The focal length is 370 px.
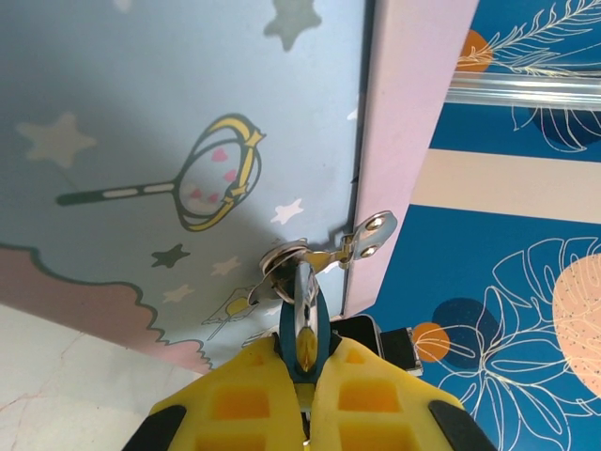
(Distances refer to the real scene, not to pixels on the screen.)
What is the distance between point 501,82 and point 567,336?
1.469 feet

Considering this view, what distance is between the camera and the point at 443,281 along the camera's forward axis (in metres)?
0.616

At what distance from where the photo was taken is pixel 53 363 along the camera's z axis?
0.510 feet

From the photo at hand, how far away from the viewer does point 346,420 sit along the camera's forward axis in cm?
5.9

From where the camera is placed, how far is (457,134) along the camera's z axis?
2.223ft

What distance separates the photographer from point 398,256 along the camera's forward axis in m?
0.633

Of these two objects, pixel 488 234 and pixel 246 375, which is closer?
pixel 246 375

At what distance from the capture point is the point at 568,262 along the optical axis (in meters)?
0.602

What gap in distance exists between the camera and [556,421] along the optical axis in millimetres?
548

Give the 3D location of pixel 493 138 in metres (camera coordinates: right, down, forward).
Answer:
(0.351, -0.157, 0.669)

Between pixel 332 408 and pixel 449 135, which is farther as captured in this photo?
pixel 449 135

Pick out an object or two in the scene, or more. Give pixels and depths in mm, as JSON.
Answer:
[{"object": "padlock", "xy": [285, 331], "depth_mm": 83}]

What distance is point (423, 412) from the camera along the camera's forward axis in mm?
60

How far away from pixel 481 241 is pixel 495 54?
31.5 centimetres

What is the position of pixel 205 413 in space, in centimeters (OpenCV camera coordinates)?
(-1.6, 3.1, 6.0)

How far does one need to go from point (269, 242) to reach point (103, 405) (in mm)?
171

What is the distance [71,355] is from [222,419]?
0.142 metres

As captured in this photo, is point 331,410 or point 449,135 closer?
point 331,410
